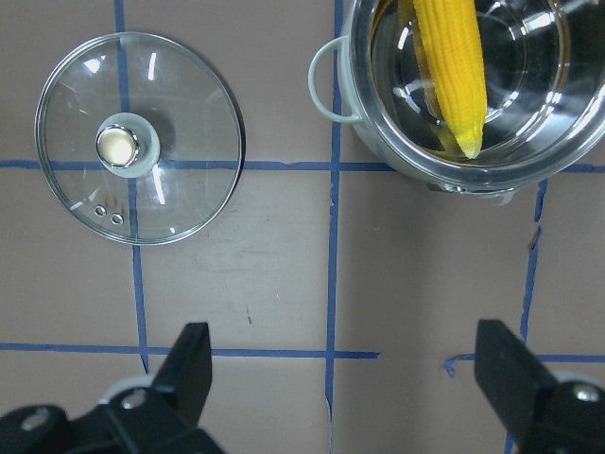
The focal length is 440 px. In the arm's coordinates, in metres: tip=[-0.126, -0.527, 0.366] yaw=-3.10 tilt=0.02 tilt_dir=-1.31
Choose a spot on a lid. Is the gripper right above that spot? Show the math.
Lid: at (138, 138)
Where the gripper would land: (328, 200)
Offset right in the image ~ -0.199 m
Offset up in the image ~ 0.075 m
Image right, in the arm's axes = (cos(yaw), sin(yaw)) = (cos(-3.10), sin(-3.10)) = (-0.999, -0.042)
Image up, in the arm's axes = (-sin(yaw), cos(yaw)) = (0.042, -0.999)
Move = offset right * image right + offset up * image up = -0.199 * (-0.999, -0.042) + 0.075 * (0.042, -0.999) = (0.202, -0.067) m
Goal = tip + move = (-0.126, -0.527) + (0.202, -0.067) = (0.076, -0.594) m
Distance to move = sqrt(0.202**2 + (-0.067)**2) = 0.213 m
Lined up (within 0.02 m)? 0.213 >= 0.02, so no
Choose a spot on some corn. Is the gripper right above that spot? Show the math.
Corn: at (455, 66)
Where the gripper would land: (328, 200)
Offset right in the image ~ 0.114 m
Offset up in the image ~ 0.132 m
Image right, in the arm's axes = (cos(yaw), sin(yaw)) = (cos(-3.10), sin(-3.10)) = (-0.999, -0.042)
Image up, in the arm's axes = (-sin(yaw), cos(yaw)) = (0.042, -0.999)
Move = offset right * image right + offset up * image up = 0.114 * (-0.999, -0.042) + 0.132 * (0.042, -0.999) = (-0.108, -0.137) m
Goal = tip + move = (-0.126, -0.527) + (-0.108, -0.137) = (-0.234, -0.664) m
Distance to move = sqrt((-0.108)**2 + (-0.137)**2) = 0.174 m
Lined up (within 0.02 m)? 0.174 >= 0.02, so no
